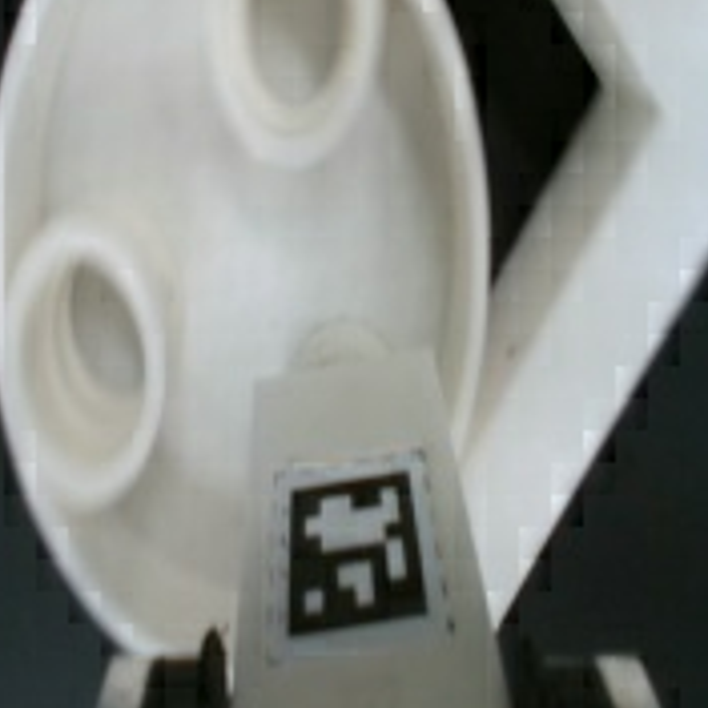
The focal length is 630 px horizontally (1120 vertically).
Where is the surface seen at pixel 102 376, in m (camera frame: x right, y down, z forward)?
(-0.063, 0.003, 0.157)

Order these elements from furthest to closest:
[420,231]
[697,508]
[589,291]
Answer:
[697,508] > [420,231] > [589,291]

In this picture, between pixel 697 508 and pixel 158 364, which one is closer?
pixel 158 364

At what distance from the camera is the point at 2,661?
0.17 m

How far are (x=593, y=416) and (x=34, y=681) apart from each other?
5.99 inches

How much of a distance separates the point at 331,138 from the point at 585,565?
0.10m

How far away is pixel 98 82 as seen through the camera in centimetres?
14.4

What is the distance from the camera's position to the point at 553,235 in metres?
0.15

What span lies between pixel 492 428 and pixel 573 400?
0.02 metres

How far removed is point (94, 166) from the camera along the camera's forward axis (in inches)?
5.79

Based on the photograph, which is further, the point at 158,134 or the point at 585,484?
the point at 585,484

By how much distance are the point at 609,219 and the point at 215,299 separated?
9.0 cm

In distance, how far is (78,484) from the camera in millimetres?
147

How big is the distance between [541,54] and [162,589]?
11.9 cm

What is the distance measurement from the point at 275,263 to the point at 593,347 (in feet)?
0.24

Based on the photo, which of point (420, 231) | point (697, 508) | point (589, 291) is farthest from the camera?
point (697, 508)

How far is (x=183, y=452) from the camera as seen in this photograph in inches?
6.41

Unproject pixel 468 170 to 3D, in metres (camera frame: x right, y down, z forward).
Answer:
(0.025, -0.023, 0.141)

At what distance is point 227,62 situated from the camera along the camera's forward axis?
0.460 ft

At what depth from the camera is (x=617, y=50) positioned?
129 mm

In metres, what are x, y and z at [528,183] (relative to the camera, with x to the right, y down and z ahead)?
(0.042, -0.023, 0.155)

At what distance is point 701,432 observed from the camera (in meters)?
0.17

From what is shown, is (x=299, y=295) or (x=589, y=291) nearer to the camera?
(x=589, y=291)
